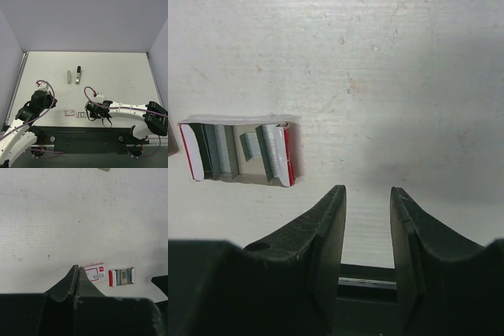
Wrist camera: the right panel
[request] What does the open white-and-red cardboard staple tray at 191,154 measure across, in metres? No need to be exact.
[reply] About 0.04 metres.
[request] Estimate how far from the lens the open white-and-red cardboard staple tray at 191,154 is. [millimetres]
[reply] About 180 millimetres.
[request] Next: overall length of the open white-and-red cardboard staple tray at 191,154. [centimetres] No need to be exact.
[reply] About 7 centimetres.
